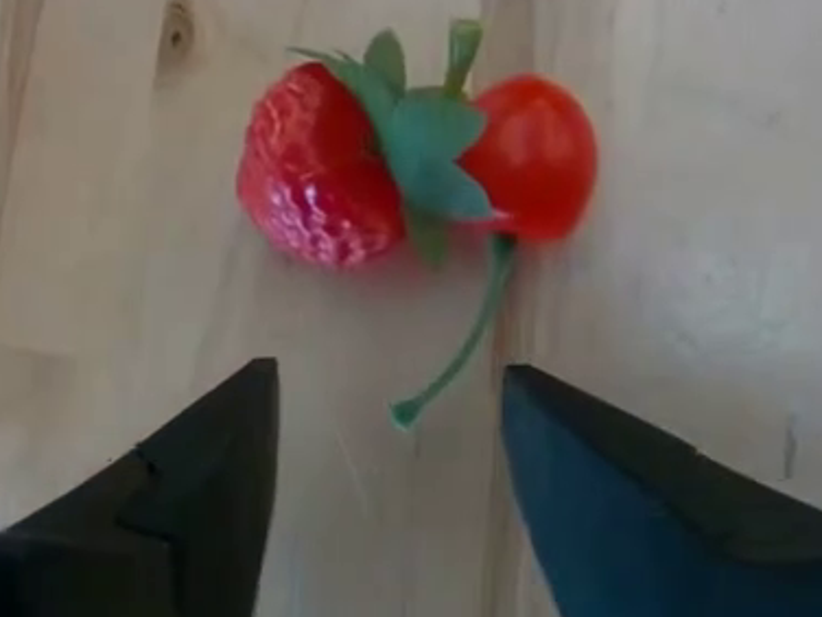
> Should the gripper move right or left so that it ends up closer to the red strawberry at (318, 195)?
Left
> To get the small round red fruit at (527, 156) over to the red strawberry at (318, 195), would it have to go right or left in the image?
Left
